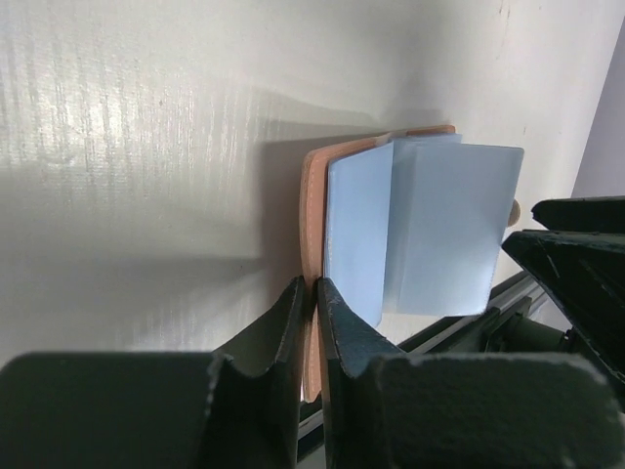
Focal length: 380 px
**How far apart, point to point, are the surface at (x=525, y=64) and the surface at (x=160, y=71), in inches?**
roughly 12.5 inches

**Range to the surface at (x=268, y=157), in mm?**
Its depth is about 137 millimetres.

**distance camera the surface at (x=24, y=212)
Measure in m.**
Roughly 0.088 metres.

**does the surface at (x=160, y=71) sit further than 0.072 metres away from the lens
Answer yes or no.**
Yes.

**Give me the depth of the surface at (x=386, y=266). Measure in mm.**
I'd say 203 millimetres.

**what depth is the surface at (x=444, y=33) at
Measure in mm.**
Depth: 204 millimetres.

